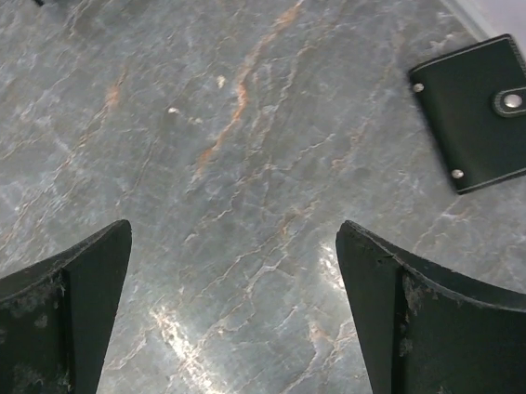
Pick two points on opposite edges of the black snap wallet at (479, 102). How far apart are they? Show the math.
Actual size: about 10.4 cm
Endpoints: (460, 50), (508, 179)
Apparent size = sqrt((508 - 460)^2 + (179 - 50)^2) = 138 px
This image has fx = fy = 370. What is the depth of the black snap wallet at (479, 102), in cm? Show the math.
Depth = focal length * actual size / apparent size = 370 * 10.4 / 138 = 27.9 cm
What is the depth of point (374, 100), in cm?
29.4
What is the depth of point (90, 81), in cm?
32.2
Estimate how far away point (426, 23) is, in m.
0.296
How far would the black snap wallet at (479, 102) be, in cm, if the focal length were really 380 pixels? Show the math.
Depth = focal length * actual size / apparent size = 380 * 10.4 / 138 = 28.6 cm
